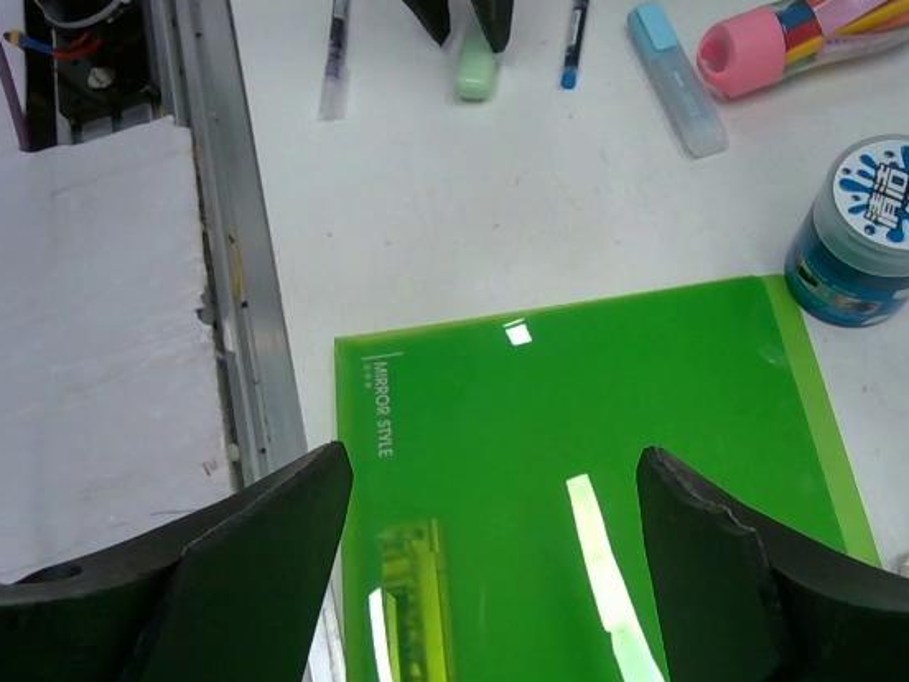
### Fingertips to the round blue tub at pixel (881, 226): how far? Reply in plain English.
That's about 22.2 centimetres.

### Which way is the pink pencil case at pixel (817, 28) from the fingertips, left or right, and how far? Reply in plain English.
Around 17.2 centimetres right.

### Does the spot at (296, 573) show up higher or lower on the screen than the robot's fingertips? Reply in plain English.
The spot at (296, 573) is lower in the picture.

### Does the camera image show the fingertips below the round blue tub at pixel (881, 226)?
Yes.

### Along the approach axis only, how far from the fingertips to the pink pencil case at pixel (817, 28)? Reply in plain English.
Roughly 30.4 centimetres ahead of the tips.

